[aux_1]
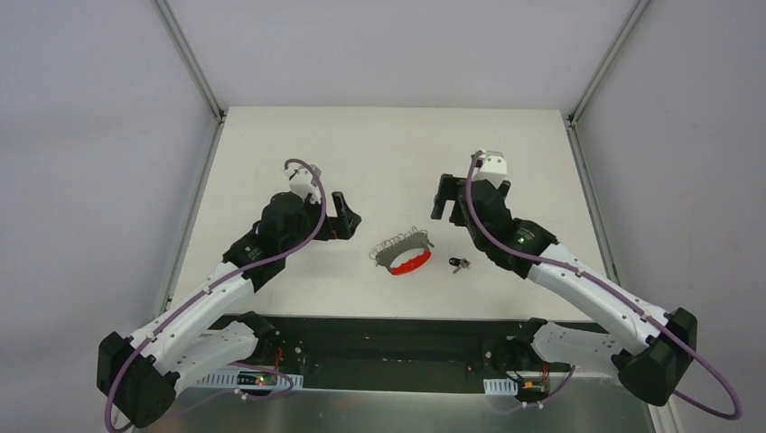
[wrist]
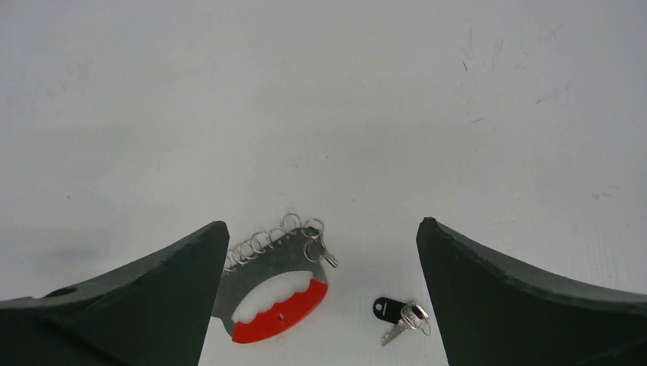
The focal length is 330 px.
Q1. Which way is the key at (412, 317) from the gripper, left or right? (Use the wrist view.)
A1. Right

